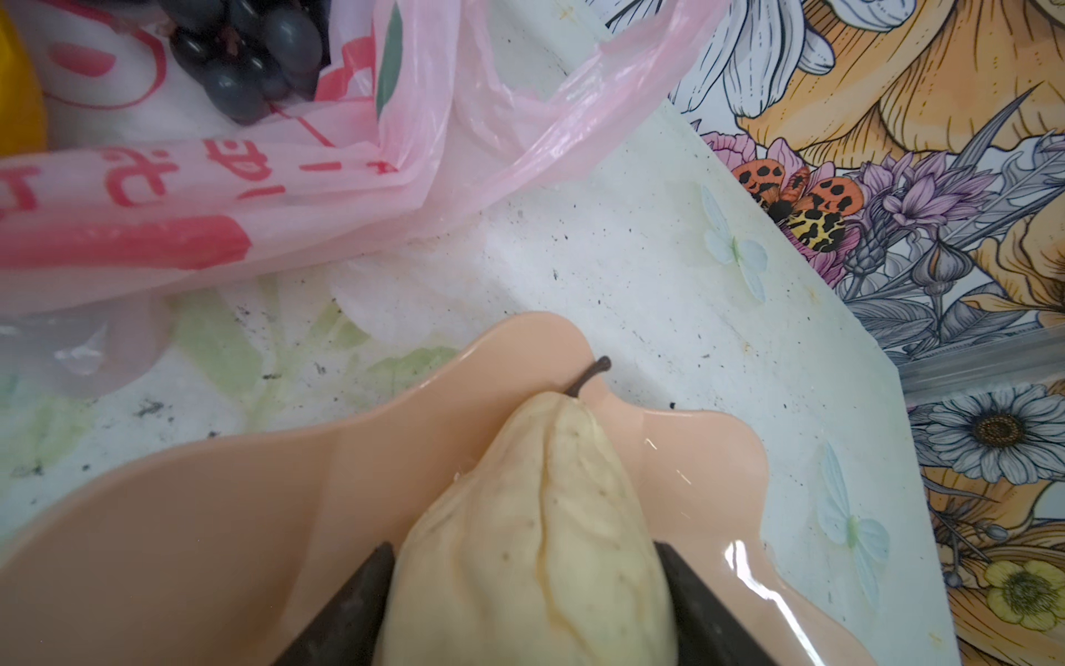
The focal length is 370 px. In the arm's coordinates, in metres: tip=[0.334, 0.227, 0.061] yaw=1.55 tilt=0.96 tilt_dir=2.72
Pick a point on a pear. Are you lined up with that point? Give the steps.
Pear: pixel (535, 536)
Spot straight below the gripper: (517, 566)
Gap right in the image ≈ -0.012 m (measured in the arm's xy plane; from this camera angle, the point appears right of the landing spot)
Gap up in the image ≈ 0.008 m
Image right, in the arm's axes = (cos(yaw), sin(yaw)) = (cos(1.55), sin(1.55)) = (0.021, 1.000)
Image up, in the arm's axes = (-sin(yaw), cos(yaw)) = (-1.000, 0.021)
Move = gap right × image right + gap up × image up = -0.012 × (0.021, 1.000) + 0.008 × (-1.000, 0.021) = (-0.008, -0.012) m
Target = tip + move = (0.334, 0.227) + (-0.008, -0.012) = (0.326, 0.215) m
Distance to move = √((-0.008)² + (-0.012)²) = 0.014 m
Lined up (within 0.02 m)? 0.014 < 0.02, so yes
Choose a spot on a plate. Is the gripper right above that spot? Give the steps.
Plate: pixel (201, 518)
Spot straight below the gripper: (517, 566)
Gap right in the image ≈ -0.065 m
Gap up in the image ≈ 0.011 m
Image right, in the arm's axes = (cos(yaw), sin(yaw)) = (cos(1.55), sin(1.55)) = (0.021, 1.000)
Image up, in the arm's axes = (-sin(yaw), cos(yaw)) = (-1.000, 0.021)
Move = gap right × image right + gap up × image up = -0.065 × (0.021, 1.000) + 0.011 × (-1.000, 0.021) = (-0.012, -0.065) m
Target = tip + move = (0.334, 0.227) + (-0.012, -0.065) = (0.322, 0.162) m
Distance to move = √((-0.012)² + (-0.065)²) = 0.066 m
Lined up (within 0.02 m)? 0.066 ≥ 0.02, so no
